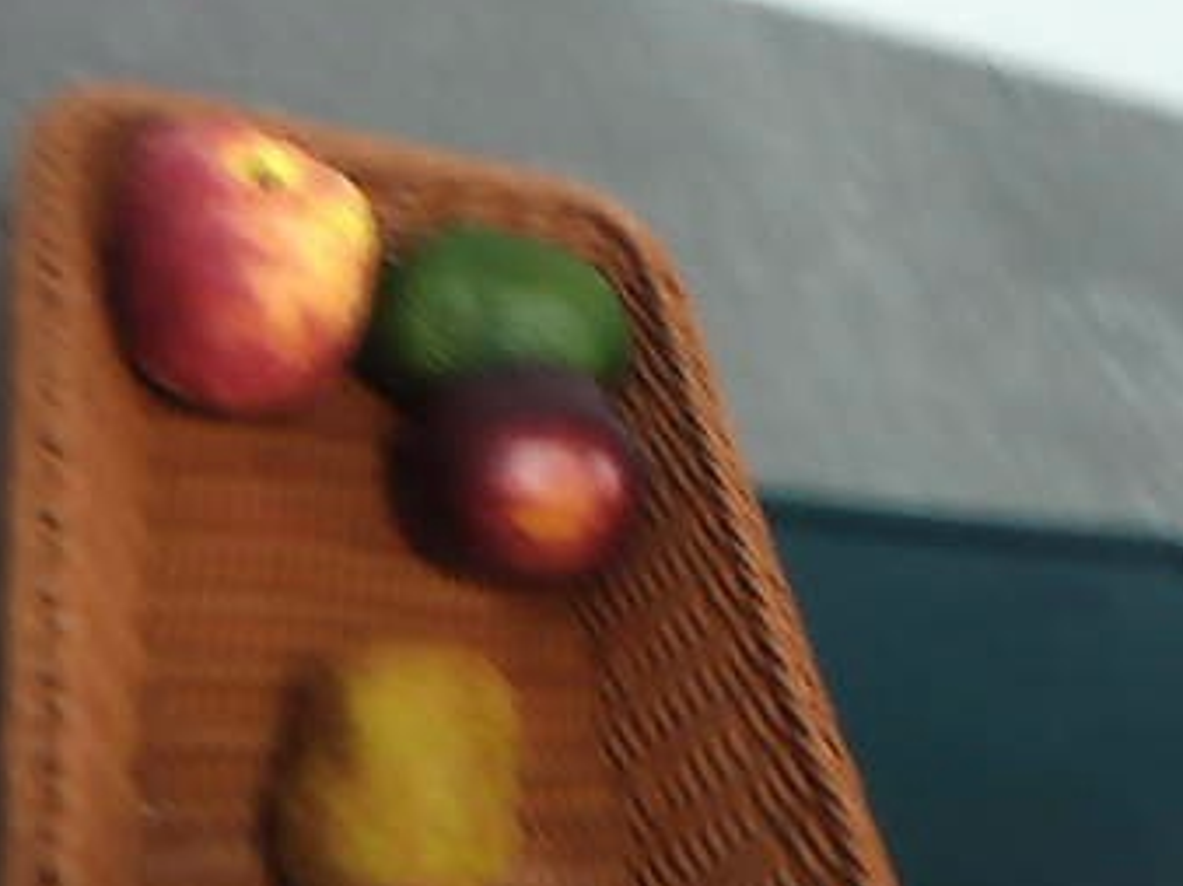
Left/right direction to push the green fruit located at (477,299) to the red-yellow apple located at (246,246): left.
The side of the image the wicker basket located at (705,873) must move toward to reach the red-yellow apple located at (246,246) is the left.
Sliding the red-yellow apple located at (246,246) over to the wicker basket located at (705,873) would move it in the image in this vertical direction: down.
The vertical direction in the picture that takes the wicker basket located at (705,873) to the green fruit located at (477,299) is up.
